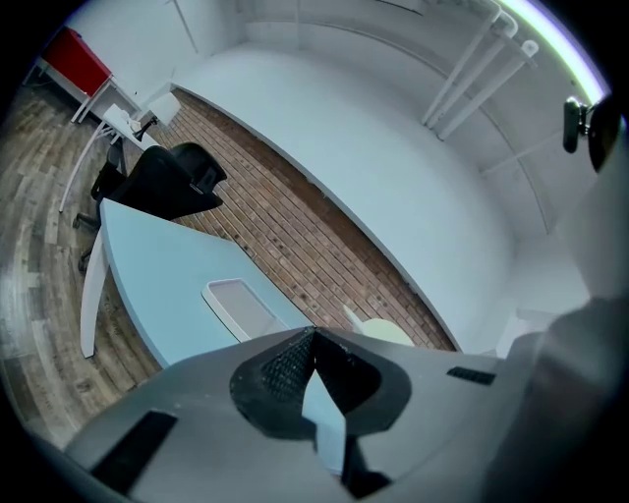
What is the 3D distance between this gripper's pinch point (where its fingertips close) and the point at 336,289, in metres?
0.913

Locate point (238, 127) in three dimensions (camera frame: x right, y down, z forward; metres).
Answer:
(-0.730, -1.202, 1.071)

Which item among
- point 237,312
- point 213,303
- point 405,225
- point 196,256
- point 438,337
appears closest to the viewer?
point 213,303

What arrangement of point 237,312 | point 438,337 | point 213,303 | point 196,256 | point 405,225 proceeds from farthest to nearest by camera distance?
point 438,337, point 405,225, point 196,256, point 237,312, point 213,303

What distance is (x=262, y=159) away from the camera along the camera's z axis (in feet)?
3.439

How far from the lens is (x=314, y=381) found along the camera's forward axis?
39.8 cm

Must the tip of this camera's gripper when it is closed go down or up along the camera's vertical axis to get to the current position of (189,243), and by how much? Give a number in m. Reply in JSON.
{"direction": "up", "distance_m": 0.089}

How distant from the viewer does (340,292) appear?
0.990 meters

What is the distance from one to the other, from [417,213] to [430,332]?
1.008 meters

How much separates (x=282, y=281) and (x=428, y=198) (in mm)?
1243

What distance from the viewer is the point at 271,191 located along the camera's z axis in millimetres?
1028

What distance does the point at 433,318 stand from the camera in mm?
1002

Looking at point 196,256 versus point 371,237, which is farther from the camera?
point 371,237

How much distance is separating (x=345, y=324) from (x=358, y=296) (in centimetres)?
22.2

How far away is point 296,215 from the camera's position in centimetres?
102.0

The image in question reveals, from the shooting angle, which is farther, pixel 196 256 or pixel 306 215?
pixel 306 215

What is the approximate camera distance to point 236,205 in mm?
1008

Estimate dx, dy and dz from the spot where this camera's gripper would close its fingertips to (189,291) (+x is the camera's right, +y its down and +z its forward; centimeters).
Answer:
(-32.3, 4.4, 19.1)

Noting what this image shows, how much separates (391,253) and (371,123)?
3.643ft

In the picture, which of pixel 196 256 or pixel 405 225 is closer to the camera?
pixel 196 256

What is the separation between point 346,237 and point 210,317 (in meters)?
0.905

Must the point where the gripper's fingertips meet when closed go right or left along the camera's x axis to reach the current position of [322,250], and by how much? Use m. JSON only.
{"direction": "right", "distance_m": 0.047}

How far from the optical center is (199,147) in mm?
479

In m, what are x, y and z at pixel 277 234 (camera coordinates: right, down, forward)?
(-0.257, -0.128, 1.002)

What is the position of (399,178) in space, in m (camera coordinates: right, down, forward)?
(0.622, -0.549, 0.937)

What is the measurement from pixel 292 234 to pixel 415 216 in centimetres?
87.8

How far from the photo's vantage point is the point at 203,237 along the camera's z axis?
0.598 metres
